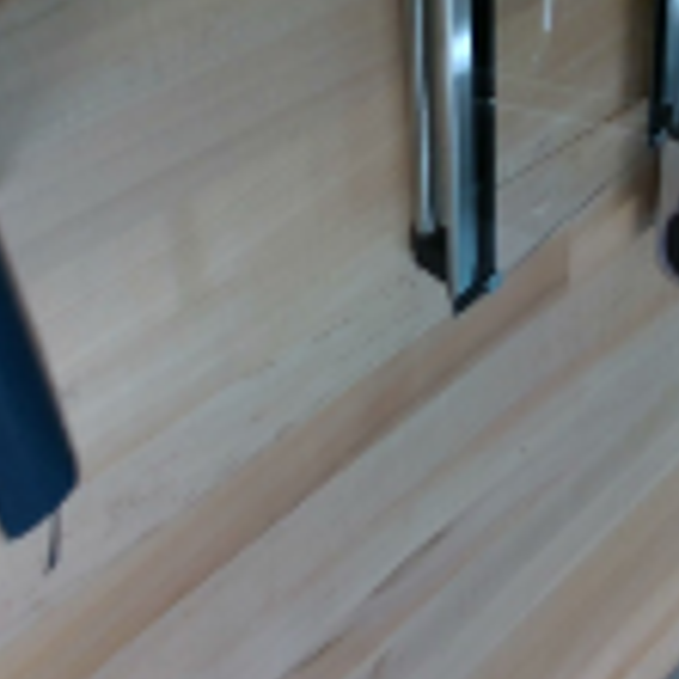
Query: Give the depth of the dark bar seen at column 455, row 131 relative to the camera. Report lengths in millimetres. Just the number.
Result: 347
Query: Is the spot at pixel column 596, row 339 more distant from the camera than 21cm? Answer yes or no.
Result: yes
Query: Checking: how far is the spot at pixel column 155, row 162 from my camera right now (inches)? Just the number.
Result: 11.7
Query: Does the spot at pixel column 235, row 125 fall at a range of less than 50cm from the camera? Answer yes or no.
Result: yes
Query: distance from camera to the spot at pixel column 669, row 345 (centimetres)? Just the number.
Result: 55.8
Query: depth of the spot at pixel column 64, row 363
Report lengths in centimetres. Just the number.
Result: 29.7
